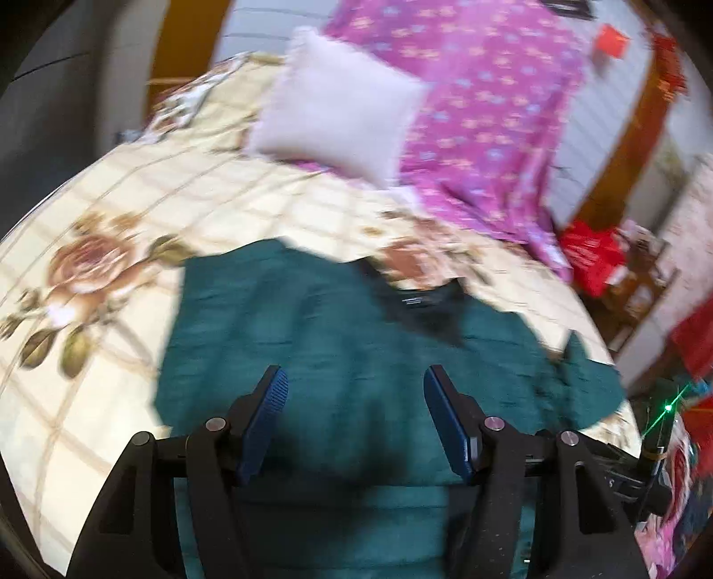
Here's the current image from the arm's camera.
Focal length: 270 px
* **pixel (378, 173) z distance from camera:** 27.0 inches.
* **point-to-point distance pixel (349, 438)–pixel (581, 358):** 14.9 inches.
* **depth reading for pixel (567, 401):** 10.6 inches.
